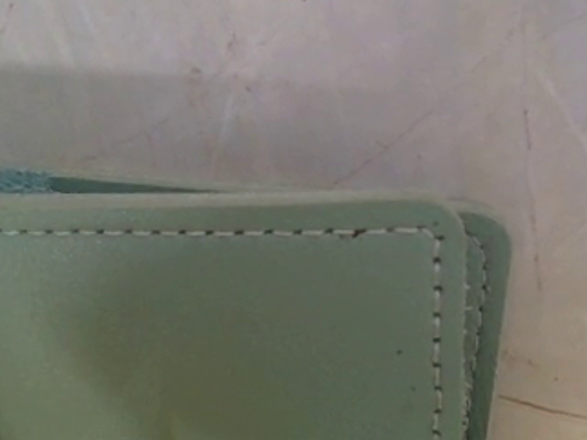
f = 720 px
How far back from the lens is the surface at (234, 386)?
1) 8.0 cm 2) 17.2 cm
1) 8.0 cm
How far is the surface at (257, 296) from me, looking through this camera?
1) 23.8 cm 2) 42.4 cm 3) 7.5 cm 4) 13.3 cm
3) 7.5 cm
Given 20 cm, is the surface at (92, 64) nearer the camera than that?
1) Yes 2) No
1) Yes
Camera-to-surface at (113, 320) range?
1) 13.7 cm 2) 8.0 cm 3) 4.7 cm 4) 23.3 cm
2) 8.0 cm
